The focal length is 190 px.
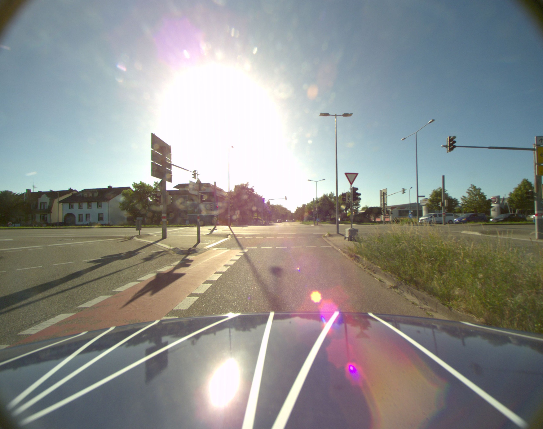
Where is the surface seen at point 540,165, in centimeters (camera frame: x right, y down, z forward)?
(1517, -290, 1081)

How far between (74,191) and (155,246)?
220 ft

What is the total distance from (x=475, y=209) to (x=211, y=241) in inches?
2466

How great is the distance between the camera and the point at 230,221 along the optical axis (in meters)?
56.3

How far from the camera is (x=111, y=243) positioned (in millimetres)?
11809

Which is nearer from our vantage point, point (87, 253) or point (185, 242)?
point (87, 253)

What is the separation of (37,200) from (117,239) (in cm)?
6407

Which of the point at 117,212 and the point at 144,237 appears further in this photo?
the point at 117,212

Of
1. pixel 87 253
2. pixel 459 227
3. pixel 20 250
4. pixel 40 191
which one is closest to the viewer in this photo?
pixel 87 253

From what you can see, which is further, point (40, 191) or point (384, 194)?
point (40, 191)

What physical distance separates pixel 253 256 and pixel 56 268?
21.8 ft

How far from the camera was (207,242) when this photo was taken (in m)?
11.7

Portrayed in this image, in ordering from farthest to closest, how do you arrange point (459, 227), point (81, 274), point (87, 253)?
point (459, 227) > point (87, 253) > point (81, 274)

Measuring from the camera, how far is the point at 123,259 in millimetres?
7681

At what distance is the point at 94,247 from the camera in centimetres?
1050

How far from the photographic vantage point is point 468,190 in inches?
1835

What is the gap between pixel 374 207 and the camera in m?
55.2

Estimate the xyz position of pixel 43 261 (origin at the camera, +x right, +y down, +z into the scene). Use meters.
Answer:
(-8.95, 1.77, 7.46)

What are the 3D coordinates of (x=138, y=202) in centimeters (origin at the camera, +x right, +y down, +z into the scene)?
(-3066, -314, 4365)

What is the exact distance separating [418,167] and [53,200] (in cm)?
7998

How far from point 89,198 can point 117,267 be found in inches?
2261

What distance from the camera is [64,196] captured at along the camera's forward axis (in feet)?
171

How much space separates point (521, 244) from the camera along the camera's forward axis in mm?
9995
